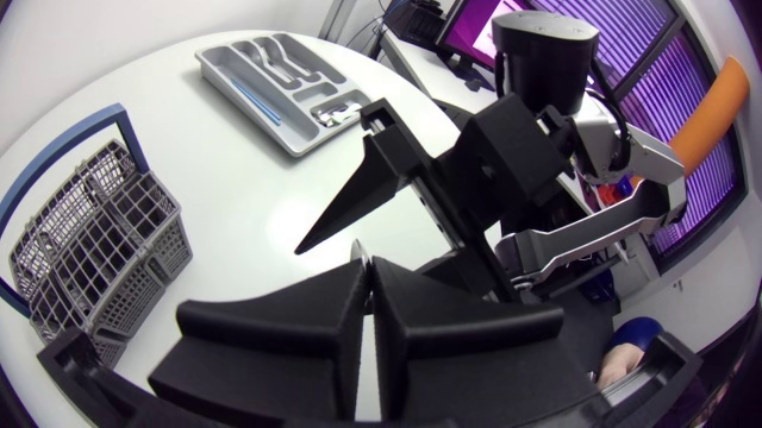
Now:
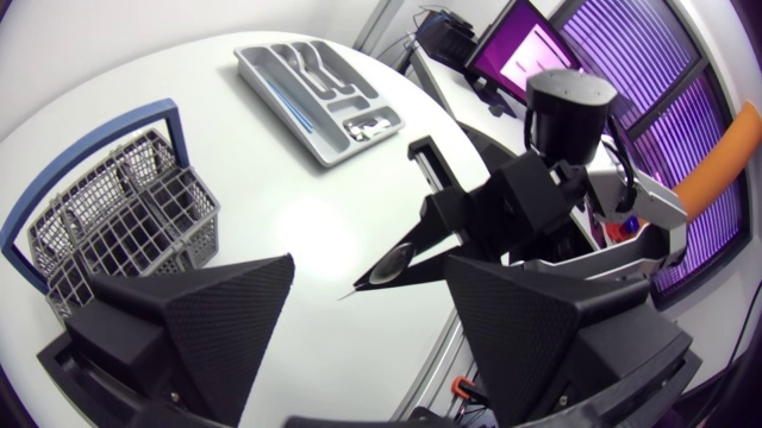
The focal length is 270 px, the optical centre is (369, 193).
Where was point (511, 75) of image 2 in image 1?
[484, 48]
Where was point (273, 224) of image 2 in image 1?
[246, 222]
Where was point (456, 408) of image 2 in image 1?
hidden
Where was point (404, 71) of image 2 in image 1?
[375, 57]
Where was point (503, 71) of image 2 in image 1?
[475, 45]
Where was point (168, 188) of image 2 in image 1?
[130, 195]
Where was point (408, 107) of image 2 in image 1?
[379, 89]
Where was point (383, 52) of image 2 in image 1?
[352, 40]
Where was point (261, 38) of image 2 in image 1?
[222, 38]
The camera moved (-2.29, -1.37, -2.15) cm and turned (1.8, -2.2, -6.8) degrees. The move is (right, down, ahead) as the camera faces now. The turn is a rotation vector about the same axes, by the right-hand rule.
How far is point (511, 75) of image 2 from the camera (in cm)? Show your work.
In image 1: (484, 48)
Lens distortion: too large to triangulate
Depth by eye ≈ 108.4 cm
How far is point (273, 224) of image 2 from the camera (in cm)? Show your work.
In image 1: (246, 222)
Lens distortion: too large to triangulate
Depth by eye ≈ 38.3 cm
